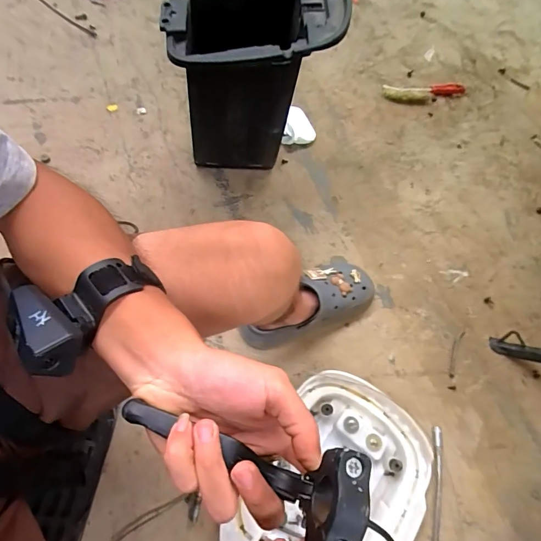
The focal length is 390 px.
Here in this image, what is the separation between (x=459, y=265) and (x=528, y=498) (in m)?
0.437

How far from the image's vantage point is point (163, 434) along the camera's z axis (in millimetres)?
232

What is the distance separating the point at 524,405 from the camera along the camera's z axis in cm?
74.6

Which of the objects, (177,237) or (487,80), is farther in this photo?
(487,80)

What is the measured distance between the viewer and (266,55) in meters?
0.586

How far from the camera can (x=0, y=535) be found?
33.6 cm

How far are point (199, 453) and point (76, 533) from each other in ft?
1.653

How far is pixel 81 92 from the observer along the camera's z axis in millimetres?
909

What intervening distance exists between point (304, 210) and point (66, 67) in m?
0.676

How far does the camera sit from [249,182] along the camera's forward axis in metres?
0.871

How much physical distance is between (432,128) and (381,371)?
2.074ft

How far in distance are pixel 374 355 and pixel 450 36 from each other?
954mm

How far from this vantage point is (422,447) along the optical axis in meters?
0.671

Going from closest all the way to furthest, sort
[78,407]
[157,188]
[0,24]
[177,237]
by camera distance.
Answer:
[177,237] → [78,407] → [157,188] → [0,24]

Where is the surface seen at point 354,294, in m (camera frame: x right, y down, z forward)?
(0.158, 0.045, 0.740)

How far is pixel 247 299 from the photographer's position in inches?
12.59

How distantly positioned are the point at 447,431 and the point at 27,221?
72.9cm

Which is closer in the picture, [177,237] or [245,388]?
[245,388]

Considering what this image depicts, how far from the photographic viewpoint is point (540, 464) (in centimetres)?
70.5

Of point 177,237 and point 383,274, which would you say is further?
point 383,274

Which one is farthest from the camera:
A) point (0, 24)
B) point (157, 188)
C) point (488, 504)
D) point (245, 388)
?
point (0, 24)

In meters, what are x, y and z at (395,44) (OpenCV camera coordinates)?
(0.333, -0.604, 1.045)

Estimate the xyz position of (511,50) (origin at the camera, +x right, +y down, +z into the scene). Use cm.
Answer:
(69.3, -63.6, 114.1)
